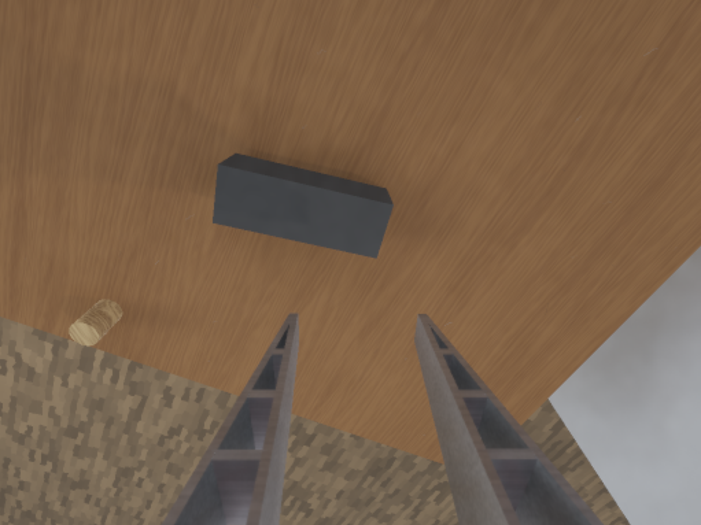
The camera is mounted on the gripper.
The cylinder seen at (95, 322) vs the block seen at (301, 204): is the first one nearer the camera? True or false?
false
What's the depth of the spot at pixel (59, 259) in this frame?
25.1 centimeters
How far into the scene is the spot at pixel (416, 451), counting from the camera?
36.0 centimeters
